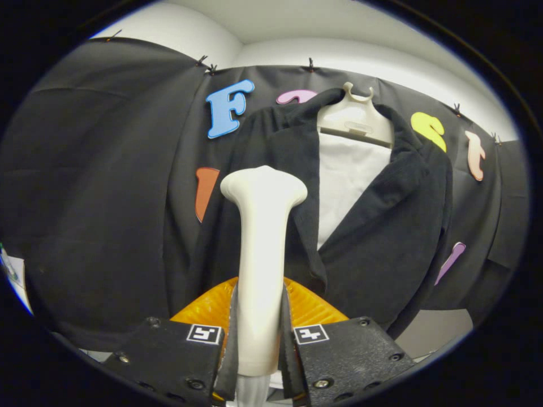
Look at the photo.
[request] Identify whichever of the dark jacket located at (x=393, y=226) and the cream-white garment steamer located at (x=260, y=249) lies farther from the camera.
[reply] the dark jacket
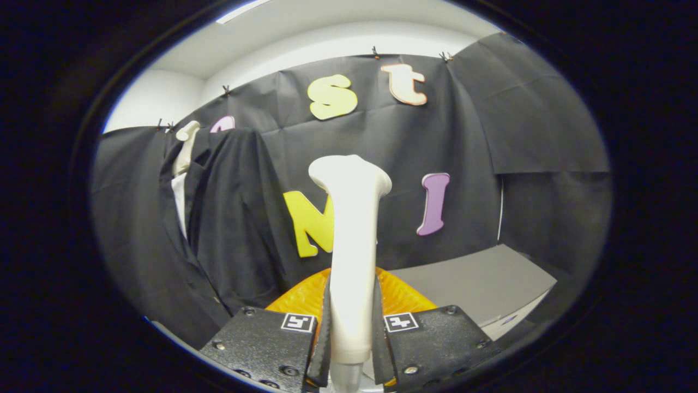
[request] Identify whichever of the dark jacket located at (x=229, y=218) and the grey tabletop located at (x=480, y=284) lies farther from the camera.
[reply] the grey tabletop
